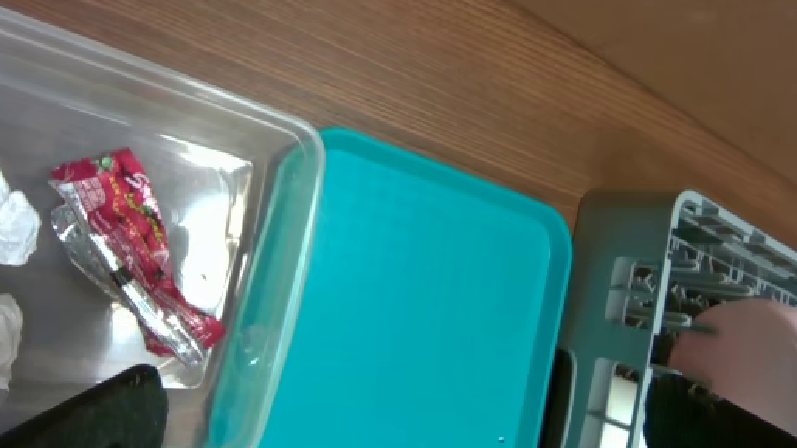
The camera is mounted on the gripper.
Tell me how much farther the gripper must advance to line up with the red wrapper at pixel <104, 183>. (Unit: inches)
7.6 in
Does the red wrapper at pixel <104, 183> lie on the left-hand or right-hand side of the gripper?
left
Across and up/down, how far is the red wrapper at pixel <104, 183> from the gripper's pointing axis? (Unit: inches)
left 6.8 in, down 1.5 in
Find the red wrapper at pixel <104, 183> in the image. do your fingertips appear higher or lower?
lower
